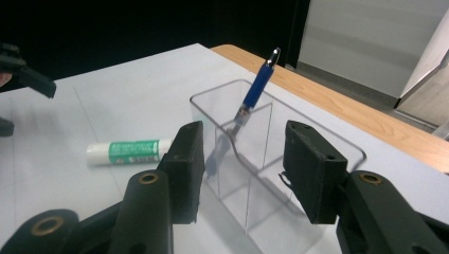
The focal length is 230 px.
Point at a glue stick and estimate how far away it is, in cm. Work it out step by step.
Position in the image: (144, 150)
Opposite edges: (129, 142), (130, 163)
Span in the image = sqrt((130 - 129)**2 + (163 - 142)**2) = 21 px
True span ~ 2.4 cm
Distance = focal length * true span / span in the image = 230 * 2.4 / 21 = 26.3 cm
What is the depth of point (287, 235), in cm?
14.9
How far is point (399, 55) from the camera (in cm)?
129.1
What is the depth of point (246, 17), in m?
1.362
